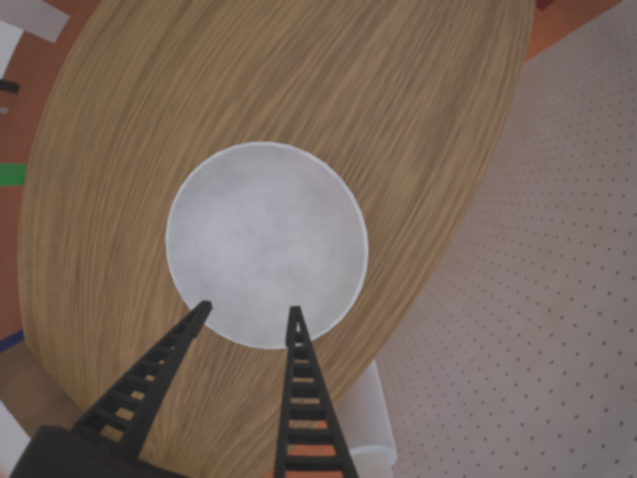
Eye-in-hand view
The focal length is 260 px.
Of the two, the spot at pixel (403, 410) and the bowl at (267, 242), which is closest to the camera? bowl at (267, 242)
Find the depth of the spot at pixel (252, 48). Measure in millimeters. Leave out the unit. 215
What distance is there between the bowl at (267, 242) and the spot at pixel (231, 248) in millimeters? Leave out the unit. 37
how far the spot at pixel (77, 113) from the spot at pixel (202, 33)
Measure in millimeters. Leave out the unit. 232
